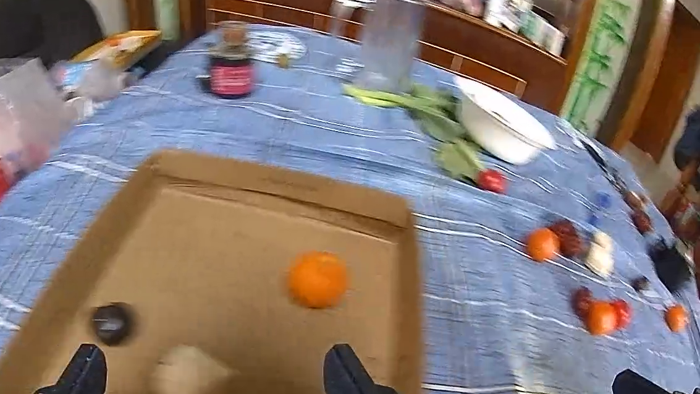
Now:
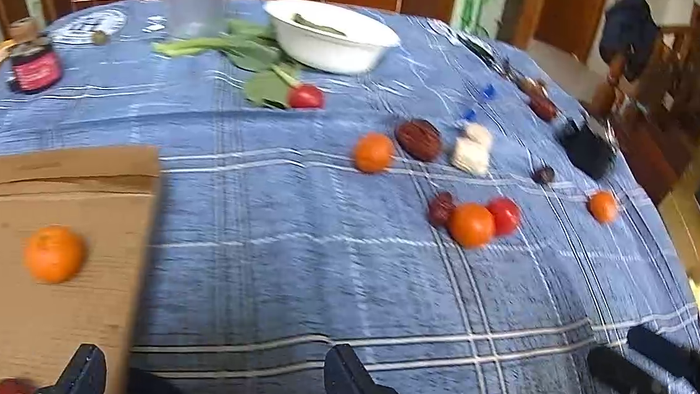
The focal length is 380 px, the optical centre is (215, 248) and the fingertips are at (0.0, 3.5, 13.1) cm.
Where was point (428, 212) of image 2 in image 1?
[573, 301]
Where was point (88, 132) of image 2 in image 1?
[308, 159]
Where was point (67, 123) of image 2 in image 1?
[283, 143]
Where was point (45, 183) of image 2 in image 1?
[283, 201]
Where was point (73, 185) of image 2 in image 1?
[313, 212]
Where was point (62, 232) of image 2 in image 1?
[335, 261]
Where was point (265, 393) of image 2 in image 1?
out of view
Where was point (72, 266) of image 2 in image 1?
[341, 295]
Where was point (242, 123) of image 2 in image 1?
[444, 191]
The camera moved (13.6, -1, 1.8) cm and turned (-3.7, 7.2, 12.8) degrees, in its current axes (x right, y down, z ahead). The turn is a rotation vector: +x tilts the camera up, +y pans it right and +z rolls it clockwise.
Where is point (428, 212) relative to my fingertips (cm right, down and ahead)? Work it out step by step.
Match in image 1: (573, 301)
Lens distortion: too large to triangulate
Depth ≈ 24.2 cm
Right of the camera ≈ 15.3 cm
Down from the camera ≈ -2.6 cm
From the fingertips = (right, down, depth) − fingertips = (15.3, -2.6, 24.2) − (0.0, 3.5, 13.1) = (15.3, -6.1, 11.1) cm
Between the fingers? no
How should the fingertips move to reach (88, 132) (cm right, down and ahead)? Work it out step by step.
Match in image 1: (308, 159)
Lens distortion: too large to triangulate
Depth ≈ 30.9 cm
Right of the camera ≈ -11.1 cm
Down from the camera ≈ -10.2 cm
From the fingertips = (right, down, depth) − fingertips = (-11.1, -10.2, 30.9) − (0.0, 3.5, 13.1) = (-11.1, -13.7, 17.8) cm
Between the fingers? no
